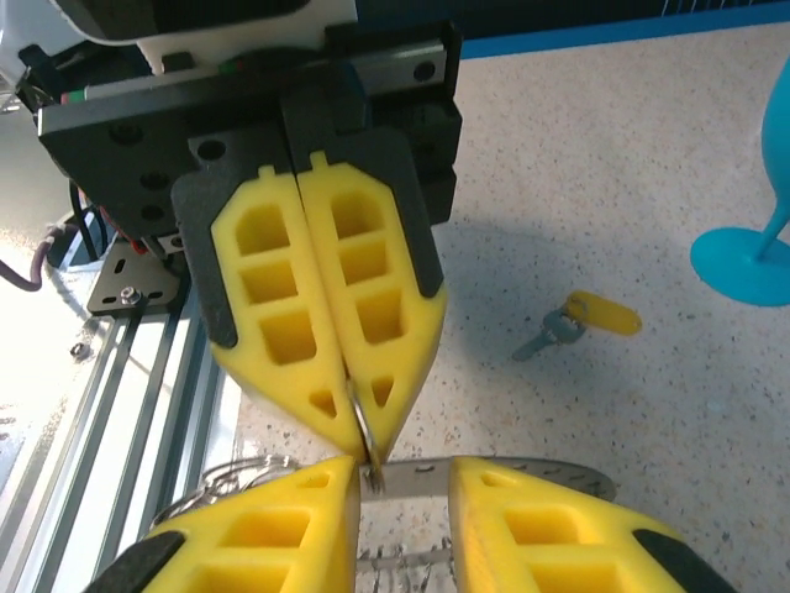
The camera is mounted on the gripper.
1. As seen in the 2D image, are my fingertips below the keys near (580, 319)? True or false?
true
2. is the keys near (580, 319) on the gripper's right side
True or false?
true
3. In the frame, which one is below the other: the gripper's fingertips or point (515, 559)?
point (515, 559)
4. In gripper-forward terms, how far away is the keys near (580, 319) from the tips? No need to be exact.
8 in
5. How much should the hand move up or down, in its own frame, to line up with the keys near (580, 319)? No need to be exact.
down by 3 in
